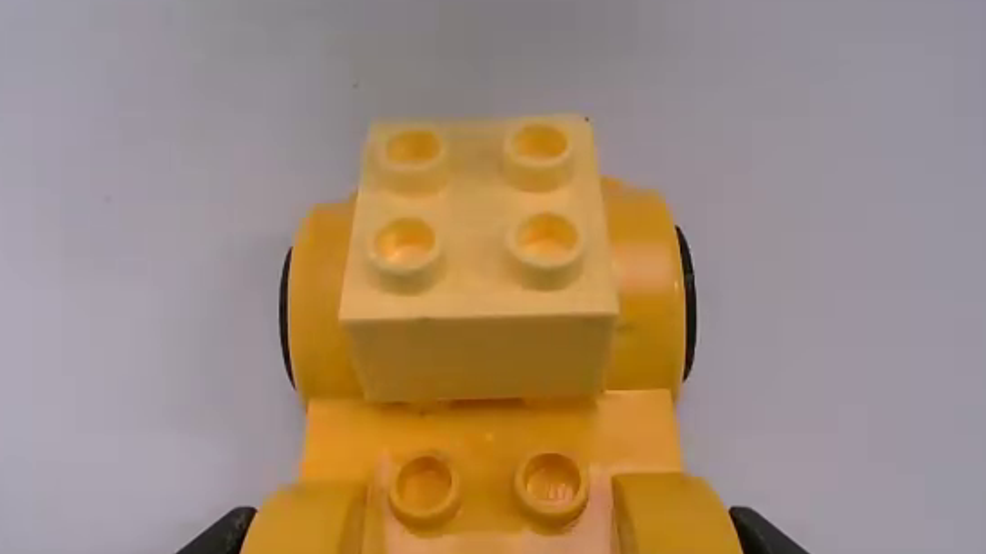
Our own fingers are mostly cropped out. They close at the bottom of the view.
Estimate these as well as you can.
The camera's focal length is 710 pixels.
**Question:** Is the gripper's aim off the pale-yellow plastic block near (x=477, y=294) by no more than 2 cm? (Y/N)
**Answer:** N.

